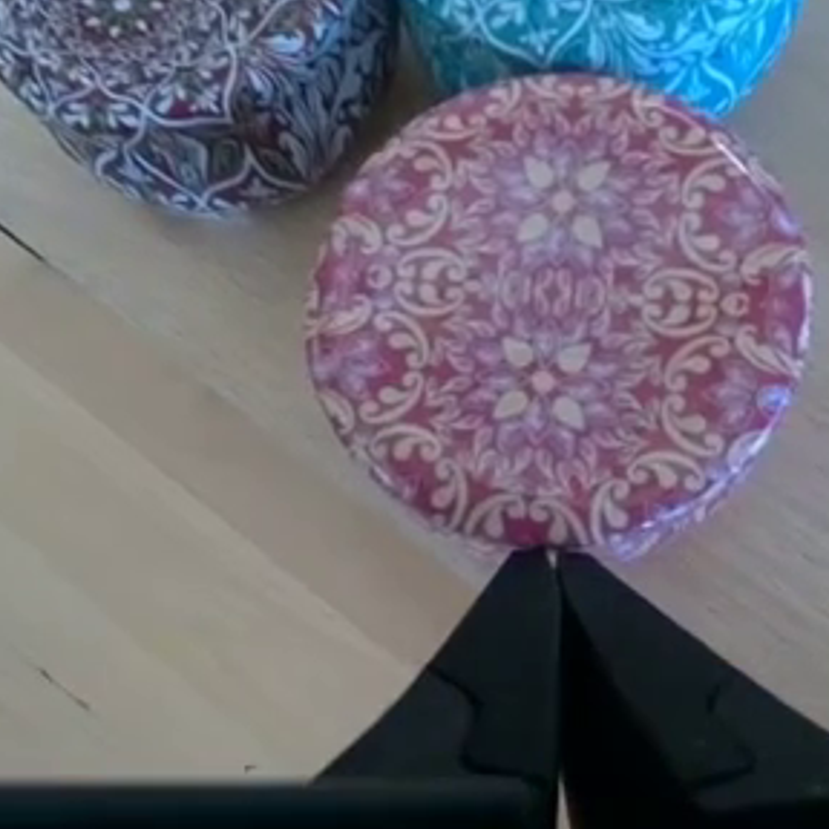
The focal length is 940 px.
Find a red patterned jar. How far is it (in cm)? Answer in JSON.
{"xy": [562, 295], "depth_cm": 11.5}
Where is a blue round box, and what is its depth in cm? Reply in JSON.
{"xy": [657, 4], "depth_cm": 11.9}
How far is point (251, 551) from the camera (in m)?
0.303
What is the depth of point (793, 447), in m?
0.141
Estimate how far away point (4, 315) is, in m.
0.337
